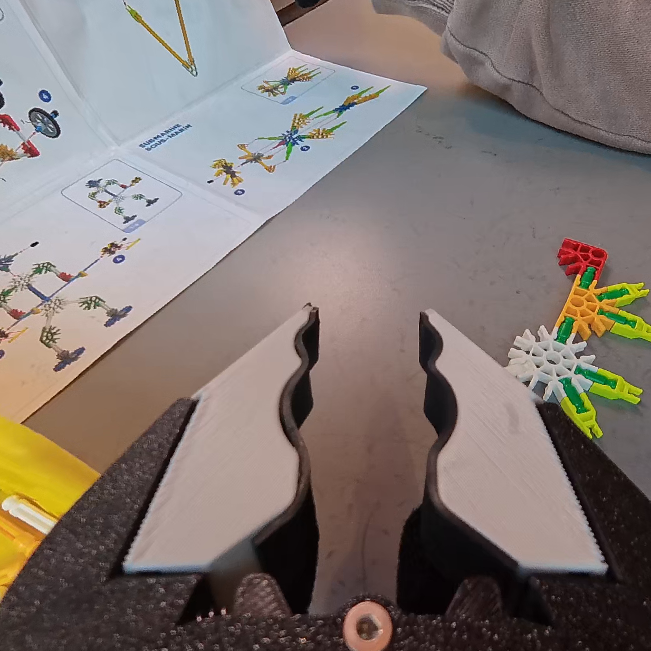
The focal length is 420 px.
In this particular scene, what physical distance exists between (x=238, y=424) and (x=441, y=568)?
0.159 ft

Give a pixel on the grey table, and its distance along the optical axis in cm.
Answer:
(417, 192), 27.5 cm

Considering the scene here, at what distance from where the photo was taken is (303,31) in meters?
0.45

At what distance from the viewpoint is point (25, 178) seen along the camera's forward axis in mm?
314

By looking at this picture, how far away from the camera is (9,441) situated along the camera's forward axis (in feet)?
0.27

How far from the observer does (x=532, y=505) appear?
0.07 metres

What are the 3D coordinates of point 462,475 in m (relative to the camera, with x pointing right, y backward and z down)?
(0.025, -0.073, 0.028)

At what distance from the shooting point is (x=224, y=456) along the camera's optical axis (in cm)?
8.2

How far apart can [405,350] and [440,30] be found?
0.801 feet

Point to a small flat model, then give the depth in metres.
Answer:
[581,335], 0.191 metres

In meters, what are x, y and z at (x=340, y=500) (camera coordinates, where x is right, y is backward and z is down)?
(0.007, -0.163, 0.071)

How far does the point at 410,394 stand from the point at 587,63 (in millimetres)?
239

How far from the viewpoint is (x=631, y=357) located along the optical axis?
181 millimetres

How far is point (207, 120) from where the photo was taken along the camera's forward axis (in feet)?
1.17

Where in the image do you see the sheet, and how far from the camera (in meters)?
[88,127], 0.332 meters

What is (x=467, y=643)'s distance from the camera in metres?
0.05
